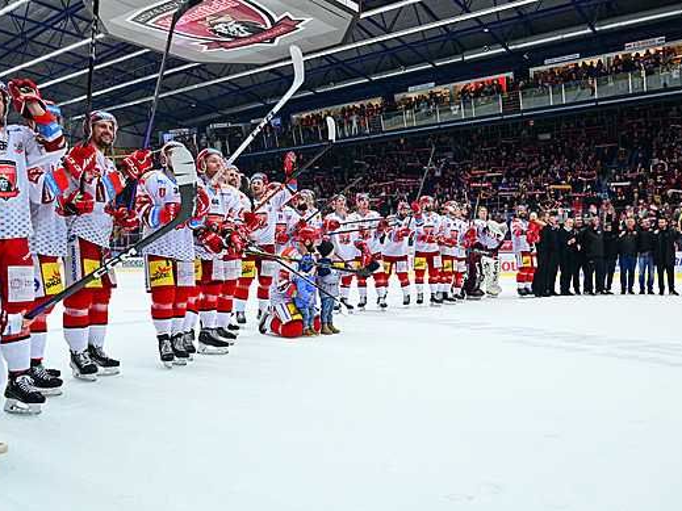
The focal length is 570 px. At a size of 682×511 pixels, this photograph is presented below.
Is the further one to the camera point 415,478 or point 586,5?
point 586,5

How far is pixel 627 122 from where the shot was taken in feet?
65.7

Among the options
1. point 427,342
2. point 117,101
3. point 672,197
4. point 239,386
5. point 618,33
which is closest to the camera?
point 239,386

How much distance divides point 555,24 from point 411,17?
16.3ft

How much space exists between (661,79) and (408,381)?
17.5 metres

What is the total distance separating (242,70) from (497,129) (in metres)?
10.5

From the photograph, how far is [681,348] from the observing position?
13.9ft

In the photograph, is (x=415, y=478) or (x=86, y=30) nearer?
(x=415, y=478)

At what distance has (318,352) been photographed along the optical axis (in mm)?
4184

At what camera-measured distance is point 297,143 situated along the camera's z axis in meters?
25.0

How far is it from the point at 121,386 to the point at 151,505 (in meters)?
1.64

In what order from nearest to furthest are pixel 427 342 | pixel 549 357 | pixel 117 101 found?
pixel 549 357, pixel 427 342, pixel 117 101

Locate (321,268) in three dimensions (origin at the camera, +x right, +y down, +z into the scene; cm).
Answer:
(-20, 13, 570)

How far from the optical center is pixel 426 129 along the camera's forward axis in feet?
71.1

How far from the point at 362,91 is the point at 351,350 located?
74.7ft

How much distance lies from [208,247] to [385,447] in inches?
101

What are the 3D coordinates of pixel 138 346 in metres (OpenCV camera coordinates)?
(-1.61, 0.72, 4.47)

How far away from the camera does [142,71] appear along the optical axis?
22213mm

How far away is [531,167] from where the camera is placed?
67.6 feet

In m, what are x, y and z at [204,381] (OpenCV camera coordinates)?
(-0.77, 0.71, 3.19)

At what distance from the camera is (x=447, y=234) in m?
8.89

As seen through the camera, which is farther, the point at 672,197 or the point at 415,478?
the point at 672,197

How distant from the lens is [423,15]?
63.0ft
